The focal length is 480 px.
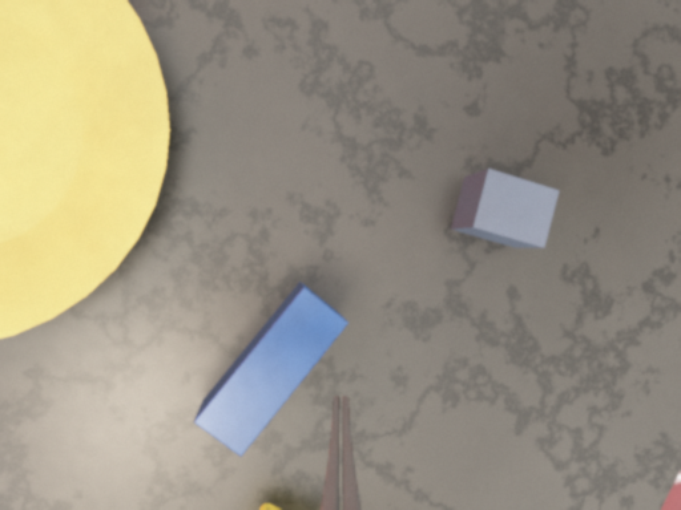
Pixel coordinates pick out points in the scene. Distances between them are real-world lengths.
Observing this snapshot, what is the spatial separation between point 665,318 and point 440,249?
16.8 cm

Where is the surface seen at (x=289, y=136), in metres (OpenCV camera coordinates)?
(-0.031, -0.072, 0.288)

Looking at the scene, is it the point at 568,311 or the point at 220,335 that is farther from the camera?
the point at 568,311

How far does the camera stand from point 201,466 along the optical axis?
11.19 inches

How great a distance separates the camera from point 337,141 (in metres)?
0.292

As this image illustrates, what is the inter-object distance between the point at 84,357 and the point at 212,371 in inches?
2.82

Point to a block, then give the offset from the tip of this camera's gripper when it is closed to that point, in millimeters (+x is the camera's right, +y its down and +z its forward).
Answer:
(269, 369), offset (-38, 12, 94)

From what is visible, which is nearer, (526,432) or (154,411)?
(154,411)

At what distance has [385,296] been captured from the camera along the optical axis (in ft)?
0.979

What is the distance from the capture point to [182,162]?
0.915ft

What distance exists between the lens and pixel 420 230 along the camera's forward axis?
301mm

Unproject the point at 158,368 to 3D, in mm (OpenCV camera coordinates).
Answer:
(-106, 66, 279)

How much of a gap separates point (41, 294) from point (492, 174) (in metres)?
0.254

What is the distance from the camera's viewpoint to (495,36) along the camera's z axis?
1.003ft

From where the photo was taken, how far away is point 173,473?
28.2 centimetres

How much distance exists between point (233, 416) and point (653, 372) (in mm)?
282

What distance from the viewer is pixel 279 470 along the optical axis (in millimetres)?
291
